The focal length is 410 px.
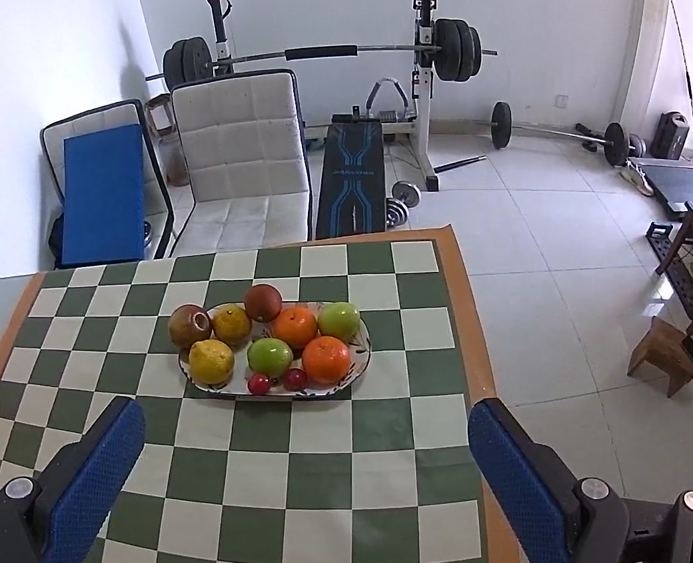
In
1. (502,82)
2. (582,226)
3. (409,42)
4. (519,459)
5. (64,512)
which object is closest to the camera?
(64,512)

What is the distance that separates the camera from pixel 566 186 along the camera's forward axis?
2064mm

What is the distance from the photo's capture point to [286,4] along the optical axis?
1.80 metres

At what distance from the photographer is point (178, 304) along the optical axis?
649 millimetres

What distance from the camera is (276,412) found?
523 millimetres

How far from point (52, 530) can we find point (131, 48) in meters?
2.29

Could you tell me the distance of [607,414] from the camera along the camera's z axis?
3.907ft

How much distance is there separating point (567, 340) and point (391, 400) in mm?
1184

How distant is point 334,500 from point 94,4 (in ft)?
6.63

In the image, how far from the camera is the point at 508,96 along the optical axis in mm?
2253

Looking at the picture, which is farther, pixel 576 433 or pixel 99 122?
pixel 576 433

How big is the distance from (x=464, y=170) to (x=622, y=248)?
37.89 inches

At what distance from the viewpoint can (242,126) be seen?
1174 mm

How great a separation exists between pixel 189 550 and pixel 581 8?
9.496 ft

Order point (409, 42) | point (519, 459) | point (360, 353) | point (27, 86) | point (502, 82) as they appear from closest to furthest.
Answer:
point (519, 459) → point (360, 353) → point (27, 86) → point (409, 42) → point (502, 82)

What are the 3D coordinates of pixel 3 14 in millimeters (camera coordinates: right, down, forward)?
(-1047, -865, 734)

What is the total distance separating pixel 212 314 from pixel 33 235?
3.185 feet

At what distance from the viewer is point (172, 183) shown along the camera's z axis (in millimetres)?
2187

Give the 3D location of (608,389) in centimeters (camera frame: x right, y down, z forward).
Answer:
(97.4, 38.7, 125.5)

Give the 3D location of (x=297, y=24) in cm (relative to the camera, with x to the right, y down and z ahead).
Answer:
(-23.1, -138.7, 189.9)

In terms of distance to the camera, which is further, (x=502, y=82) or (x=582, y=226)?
(x=502, y=82)

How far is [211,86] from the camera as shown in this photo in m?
1.09

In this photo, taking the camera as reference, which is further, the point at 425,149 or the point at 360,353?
the point at 425,149
